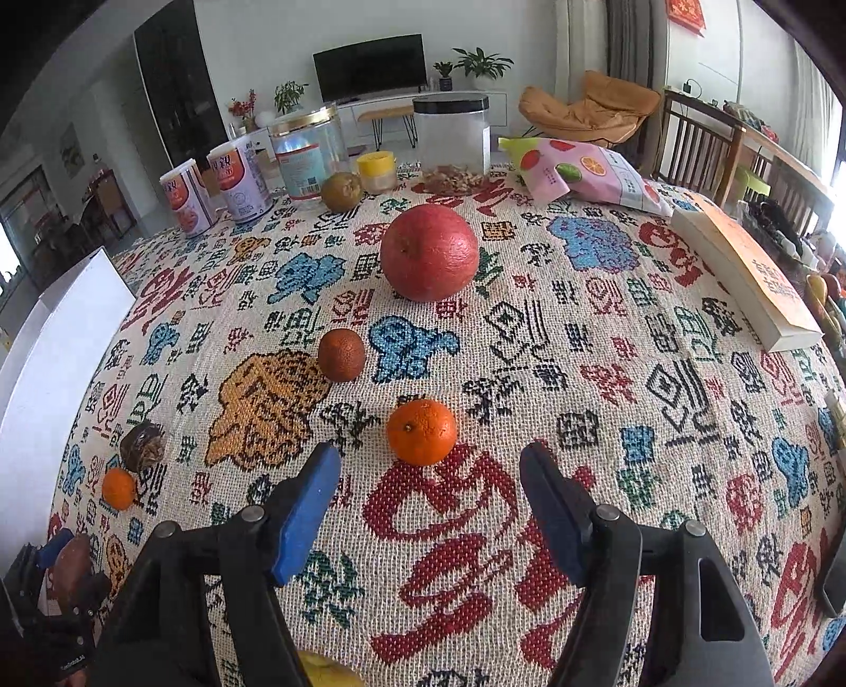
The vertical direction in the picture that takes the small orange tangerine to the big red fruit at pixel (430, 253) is up.
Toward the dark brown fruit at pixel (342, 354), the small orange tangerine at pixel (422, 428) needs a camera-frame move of 0.046 metres left, 0.035 metres up and 0.032 metres forward.
